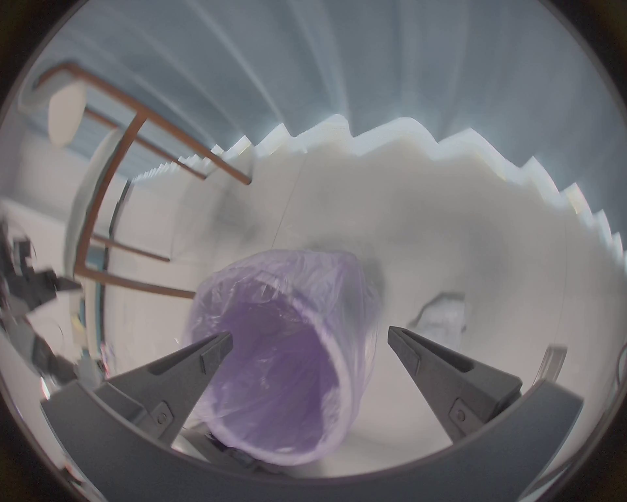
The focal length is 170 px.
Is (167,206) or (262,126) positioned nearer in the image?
(262,126)

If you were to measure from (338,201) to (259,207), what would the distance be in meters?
0.246

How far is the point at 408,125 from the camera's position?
361mm

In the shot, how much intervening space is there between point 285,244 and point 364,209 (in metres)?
0.215

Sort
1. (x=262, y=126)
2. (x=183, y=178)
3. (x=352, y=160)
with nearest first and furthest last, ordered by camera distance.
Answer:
1. (x=352, y=160)
2. (x=262, y=126)
3. (x=183, y=178)

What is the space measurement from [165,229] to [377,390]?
115.0cm

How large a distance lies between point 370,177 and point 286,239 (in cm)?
26.7

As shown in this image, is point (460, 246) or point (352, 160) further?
point (352, 160)

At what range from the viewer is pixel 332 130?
1.518 ft

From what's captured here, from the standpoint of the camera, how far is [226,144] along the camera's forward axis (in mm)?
596

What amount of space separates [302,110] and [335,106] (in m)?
0.097

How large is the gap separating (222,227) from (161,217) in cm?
69.2

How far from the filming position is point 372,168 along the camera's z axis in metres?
0.391

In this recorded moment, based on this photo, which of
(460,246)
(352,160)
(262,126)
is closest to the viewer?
(460,246)

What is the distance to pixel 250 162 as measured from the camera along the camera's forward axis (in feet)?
1.874

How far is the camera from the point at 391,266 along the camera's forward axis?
13.03 inches

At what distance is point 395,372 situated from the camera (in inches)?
11.00

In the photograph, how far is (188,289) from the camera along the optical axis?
563mm

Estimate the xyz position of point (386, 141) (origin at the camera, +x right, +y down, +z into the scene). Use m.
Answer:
(0.202, -0.301, 0.392)

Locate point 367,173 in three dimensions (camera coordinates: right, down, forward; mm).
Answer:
(138, -198, 394)

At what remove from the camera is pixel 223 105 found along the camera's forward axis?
0.371m

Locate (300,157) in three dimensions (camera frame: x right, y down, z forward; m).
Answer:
(-0.040, -0.291, 0.485)

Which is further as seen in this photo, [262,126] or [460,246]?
[262,126]
